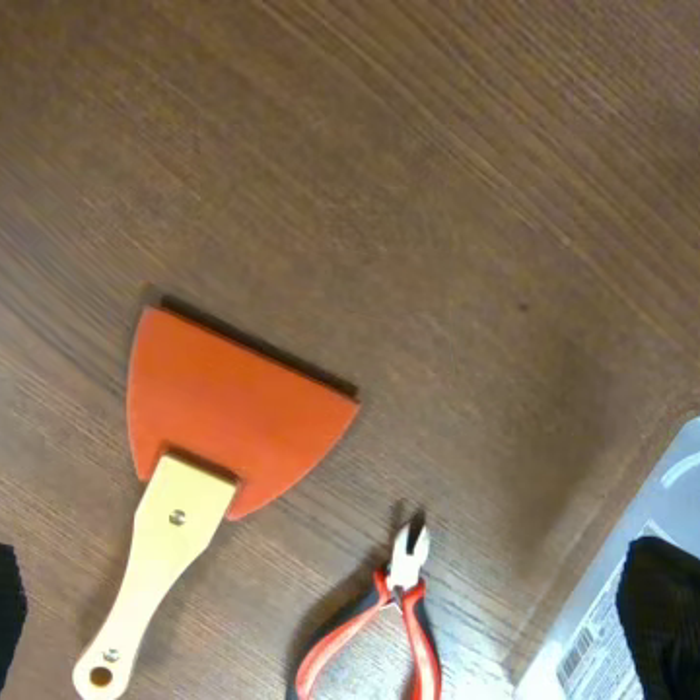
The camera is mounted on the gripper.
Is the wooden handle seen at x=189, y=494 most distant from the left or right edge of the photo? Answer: right
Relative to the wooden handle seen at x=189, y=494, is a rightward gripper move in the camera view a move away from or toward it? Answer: away from
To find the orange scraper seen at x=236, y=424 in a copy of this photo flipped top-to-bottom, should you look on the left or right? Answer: left
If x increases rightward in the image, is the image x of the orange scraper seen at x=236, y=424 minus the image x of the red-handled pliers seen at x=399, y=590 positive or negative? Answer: negative
